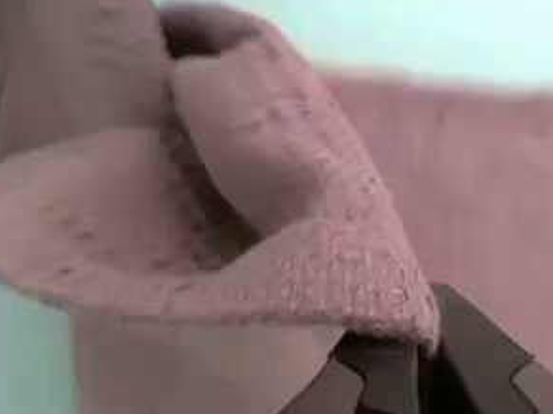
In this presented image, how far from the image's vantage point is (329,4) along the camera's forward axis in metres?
0.40

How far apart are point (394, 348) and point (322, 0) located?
36.0cm

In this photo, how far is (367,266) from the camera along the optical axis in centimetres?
9.5

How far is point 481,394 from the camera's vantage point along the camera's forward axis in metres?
0.07

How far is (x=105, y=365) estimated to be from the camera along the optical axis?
0.30 metres

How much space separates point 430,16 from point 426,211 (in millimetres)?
148

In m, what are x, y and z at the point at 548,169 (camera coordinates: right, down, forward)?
(0.169, -0.023, 0.363)

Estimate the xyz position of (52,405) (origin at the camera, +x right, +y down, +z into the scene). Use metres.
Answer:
(-0.103, 0.092, 0.298)

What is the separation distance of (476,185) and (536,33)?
0.460 feet

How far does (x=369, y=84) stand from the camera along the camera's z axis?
1.242ft

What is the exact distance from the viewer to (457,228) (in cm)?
34.5

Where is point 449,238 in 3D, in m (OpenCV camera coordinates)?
(0.099, 0.018, 0.342)

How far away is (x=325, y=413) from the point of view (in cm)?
6.1

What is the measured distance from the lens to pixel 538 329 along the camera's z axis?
32.3 centimetres

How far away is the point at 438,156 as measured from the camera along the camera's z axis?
36.3 cm
